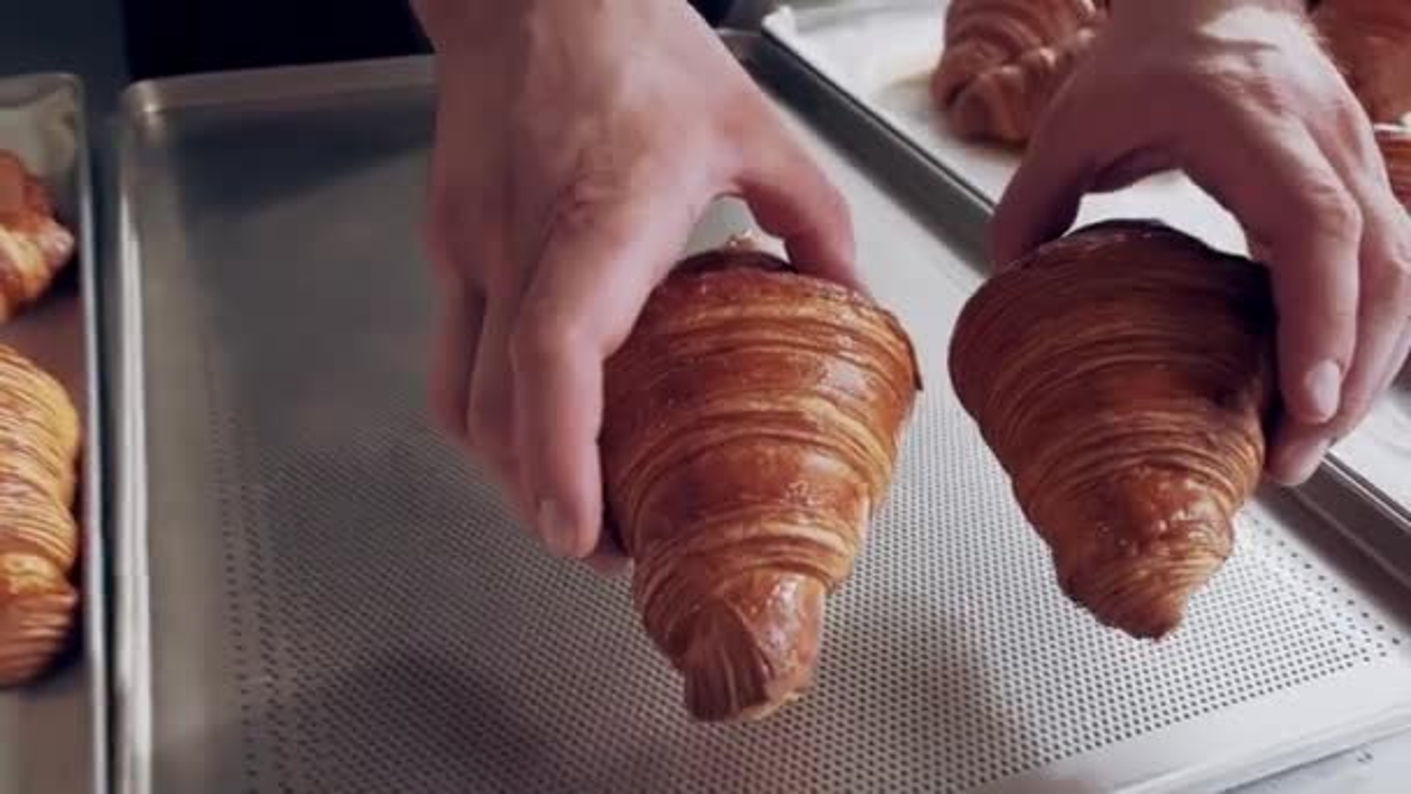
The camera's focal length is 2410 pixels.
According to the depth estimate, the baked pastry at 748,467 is 590mm from the camera.
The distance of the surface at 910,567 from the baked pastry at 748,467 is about 200mm.
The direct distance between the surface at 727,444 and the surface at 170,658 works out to 232mm.
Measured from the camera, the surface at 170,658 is 738mm away.
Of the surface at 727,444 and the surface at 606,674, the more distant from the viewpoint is the surface at 606,674.
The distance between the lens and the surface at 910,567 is 778mm.
